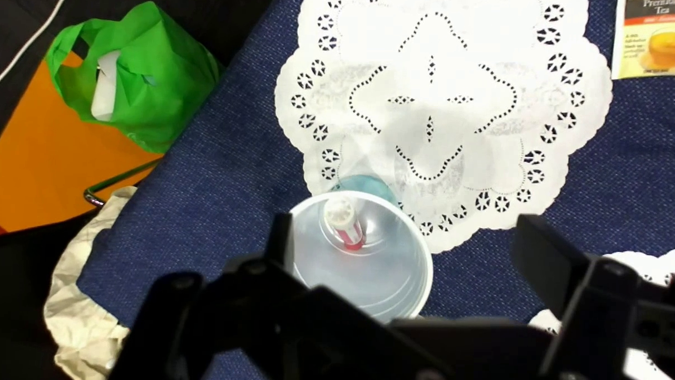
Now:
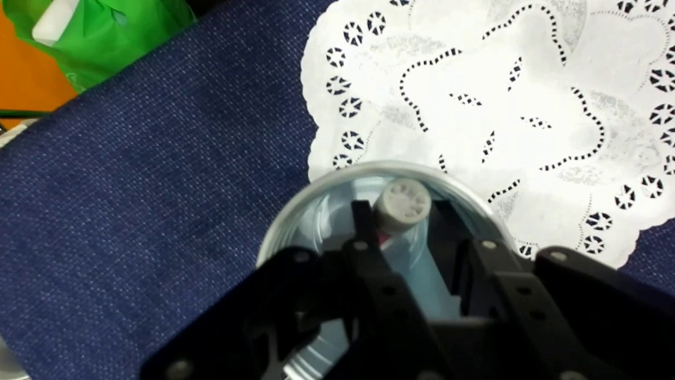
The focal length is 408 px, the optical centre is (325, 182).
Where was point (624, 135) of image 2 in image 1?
[531, 87]
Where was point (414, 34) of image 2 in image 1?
[347, 66]
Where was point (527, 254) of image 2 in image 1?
[486, 197]
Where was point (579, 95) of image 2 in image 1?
[486, 68]
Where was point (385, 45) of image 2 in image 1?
[330, 81]
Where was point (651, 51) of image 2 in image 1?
[531, 17]
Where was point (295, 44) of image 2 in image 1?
[268, 101]
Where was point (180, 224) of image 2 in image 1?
[236, 246]
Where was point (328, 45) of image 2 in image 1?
[290, 95]
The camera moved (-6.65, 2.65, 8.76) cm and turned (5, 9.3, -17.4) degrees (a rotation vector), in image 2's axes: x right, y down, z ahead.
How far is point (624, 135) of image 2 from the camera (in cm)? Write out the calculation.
In image 1: (531, 87)
Lens distortion: small
With the camera's turn undone = (531, 87) rotated by (-5, -9.3, 17.4) degrees = (465, 180)
Parallax in x = 465 − 624 = -159 px
Pixels from centre = 465 − 325 = 140 px
Depth = (focal length × move right − pixels from centre × move ahead) / parallax = (408 × (-6.65) − 140 × 8.76) / (-159) = (-2713.2 − 1226.4) / (-159) = -3939.6 / (-159) = 24.8 cm
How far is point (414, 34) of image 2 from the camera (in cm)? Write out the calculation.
In image 1: (347, 66)
Lens distortion: small
With the camera's turn undone = (347, 66) rotated by (-5, -9.3, 17.4) degrees = (310, 105)
Parallax in x = 310 − 414 = -104 px
Pixels from centre = 310 − 325 = -15 px
Depth = (focal length × move right − pixels from centre × move ahead) / parallax = (408 × (-6.65) − (-15) × 8.76) / (-104) = (-2713.2 − (-131.4)) / (-104) = -2581.8 / (-104) = 24.8 cm
